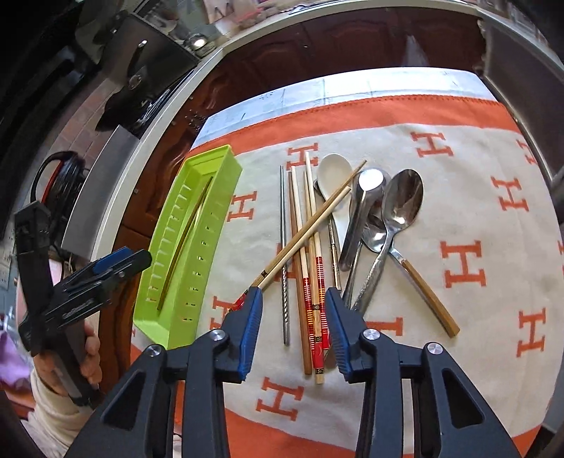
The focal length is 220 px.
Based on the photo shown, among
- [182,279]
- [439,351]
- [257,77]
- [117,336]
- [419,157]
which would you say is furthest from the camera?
[257,77]

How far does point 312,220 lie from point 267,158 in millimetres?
147

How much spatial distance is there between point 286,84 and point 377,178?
2.992 feet

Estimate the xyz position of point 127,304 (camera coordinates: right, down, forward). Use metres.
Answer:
(-0.416, 0.158, 0.413)

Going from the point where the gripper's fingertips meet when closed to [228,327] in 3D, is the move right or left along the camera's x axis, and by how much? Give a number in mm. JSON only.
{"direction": "left", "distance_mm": 28}

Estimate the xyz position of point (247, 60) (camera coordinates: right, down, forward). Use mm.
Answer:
(-195, -798, 683)

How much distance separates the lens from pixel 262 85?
826mm

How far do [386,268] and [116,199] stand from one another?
54.4 cm

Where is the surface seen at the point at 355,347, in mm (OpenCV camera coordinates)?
(24, 39, 71)

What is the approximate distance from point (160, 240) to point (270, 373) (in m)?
0.270

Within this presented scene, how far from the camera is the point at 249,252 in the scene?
0.868 feet

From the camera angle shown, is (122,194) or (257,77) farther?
(257,77)

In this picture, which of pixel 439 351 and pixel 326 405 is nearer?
pixel 439 351

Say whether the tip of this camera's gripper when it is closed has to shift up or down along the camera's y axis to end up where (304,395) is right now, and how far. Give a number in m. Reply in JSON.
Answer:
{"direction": "down", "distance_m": 0.116}

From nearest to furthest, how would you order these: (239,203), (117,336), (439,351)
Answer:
(439,351), (239,203), (117,336)

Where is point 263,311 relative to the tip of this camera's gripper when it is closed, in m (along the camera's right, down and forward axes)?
(-0.032, 0.040, 0.099)

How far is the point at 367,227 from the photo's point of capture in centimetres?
20.0

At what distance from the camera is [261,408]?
18.5cm

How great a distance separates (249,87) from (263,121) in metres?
0.698

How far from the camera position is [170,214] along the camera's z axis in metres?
0.330

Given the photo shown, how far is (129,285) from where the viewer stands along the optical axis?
0.427 metres

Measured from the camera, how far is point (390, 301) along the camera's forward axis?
178mm

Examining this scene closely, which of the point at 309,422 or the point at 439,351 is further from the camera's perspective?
the point at 309,422

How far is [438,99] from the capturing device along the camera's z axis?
22.1 centimetres

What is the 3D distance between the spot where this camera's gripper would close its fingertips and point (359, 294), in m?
0.088

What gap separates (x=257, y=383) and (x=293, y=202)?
21.5cm

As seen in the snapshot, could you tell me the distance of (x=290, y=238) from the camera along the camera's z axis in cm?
24.8
